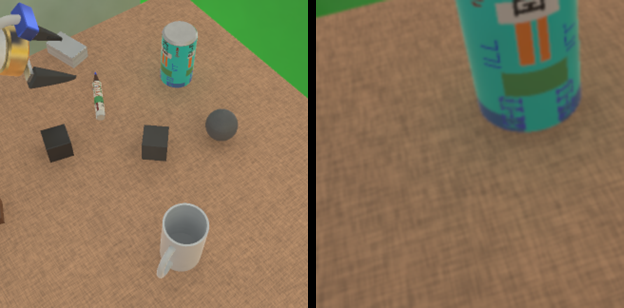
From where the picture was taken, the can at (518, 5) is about 0.25 m away.
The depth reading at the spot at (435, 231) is 0.28 m.
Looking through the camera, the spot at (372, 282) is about 0.27 m away.
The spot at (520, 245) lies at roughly 0.26 m from the camera.
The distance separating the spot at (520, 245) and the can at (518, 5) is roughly 0.12 m.
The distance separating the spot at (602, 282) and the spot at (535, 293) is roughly 0.03 m.
